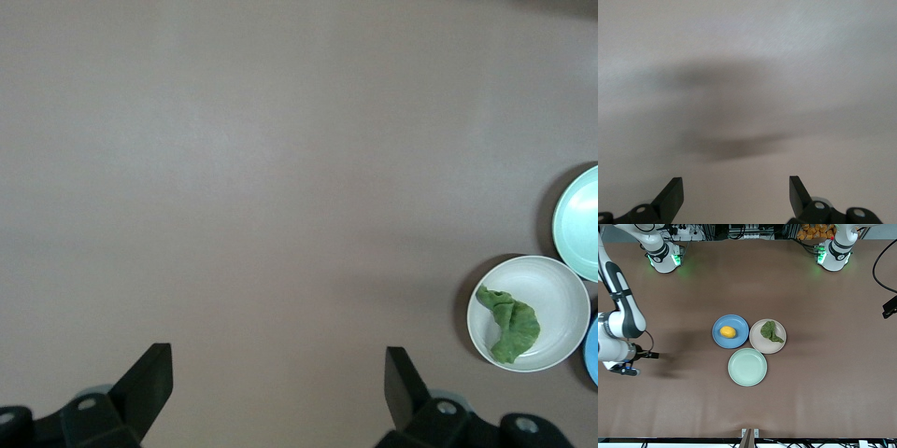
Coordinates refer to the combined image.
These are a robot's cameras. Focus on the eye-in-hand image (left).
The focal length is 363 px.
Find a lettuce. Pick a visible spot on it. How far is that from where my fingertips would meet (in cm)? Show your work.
Where the fingertips would meet: pixel (279, 364), depth: about 16.4 cm
Lettuce: pixel (512, 324), depth: about 58.4 cm
Forward = object depth - fingertip depth = 58.4 - 16.4 = 42.0 cm
Right of the fingertips: about 35.3 cm
Down from the fingertips: about 9.5 cm
Total distance = sqrt(forward^2 + right^2 + down^2) = sqrt(42.0^2 + 35.3^2 + 9.5^2) = 55.7 cm
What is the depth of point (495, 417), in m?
0.63
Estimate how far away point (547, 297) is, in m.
0.60
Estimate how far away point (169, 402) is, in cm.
64.8
